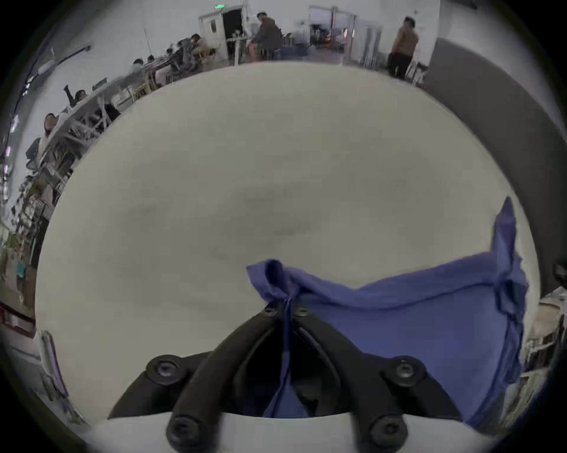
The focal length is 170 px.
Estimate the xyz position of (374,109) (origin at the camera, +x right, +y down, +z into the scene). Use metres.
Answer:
(0.239, -0.310, 0.331)

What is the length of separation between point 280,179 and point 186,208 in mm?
144

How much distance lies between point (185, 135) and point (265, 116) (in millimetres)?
167

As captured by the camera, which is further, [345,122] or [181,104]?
[181,104]

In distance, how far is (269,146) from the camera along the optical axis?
246 mm

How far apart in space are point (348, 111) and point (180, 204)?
0.39 m

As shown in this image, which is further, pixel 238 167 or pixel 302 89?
pixel 302 89

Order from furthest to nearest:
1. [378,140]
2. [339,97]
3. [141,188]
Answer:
1. [339,97]
2. [378,140]
3. [141,188]

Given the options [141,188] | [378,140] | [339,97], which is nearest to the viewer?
[141,188]

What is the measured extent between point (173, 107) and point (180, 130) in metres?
0.24

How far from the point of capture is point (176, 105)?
37.9 centimetres

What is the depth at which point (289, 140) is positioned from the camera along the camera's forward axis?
25.1 centimetres

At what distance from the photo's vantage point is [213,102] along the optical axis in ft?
1.13

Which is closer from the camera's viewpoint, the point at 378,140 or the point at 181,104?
the point at 378,140

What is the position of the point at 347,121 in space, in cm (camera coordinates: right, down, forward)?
(13.1, -21.5, 28.5)

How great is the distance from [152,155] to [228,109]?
0.646 feet

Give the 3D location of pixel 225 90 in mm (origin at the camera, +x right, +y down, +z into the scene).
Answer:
(-183, -432, 395)

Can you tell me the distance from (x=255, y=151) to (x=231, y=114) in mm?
151

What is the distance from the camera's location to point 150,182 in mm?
223

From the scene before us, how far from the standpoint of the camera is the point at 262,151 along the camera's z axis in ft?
0.80

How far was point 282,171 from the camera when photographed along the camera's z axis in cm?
23.6

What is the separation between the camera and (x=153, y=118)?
0.35 meters

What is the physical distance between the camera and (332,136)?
259 millimetres
